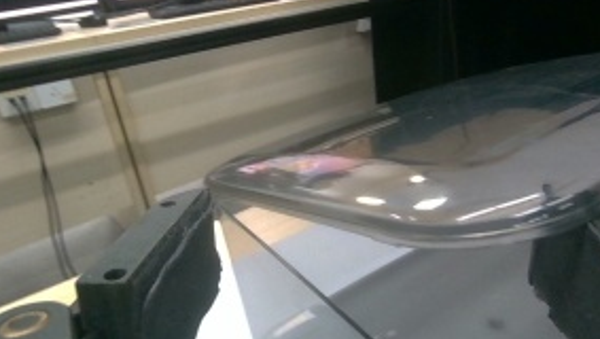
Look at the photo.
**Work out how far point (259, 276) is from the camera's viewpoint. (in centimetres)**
Roughly 18.6 cm from the viewpoint.

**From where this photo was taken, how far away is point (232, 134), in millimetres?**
I'd estimate 1550 mm.

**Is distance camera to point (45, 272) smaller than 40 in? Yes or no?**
no

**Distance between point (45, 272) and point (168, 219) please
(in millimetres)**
Looks like 1743 mm.

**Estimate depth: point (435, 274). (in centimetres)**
The camera is 28.5 cm from point (435, 274).

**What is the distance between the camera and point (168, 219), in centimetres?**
Looks like 9.0 cm.

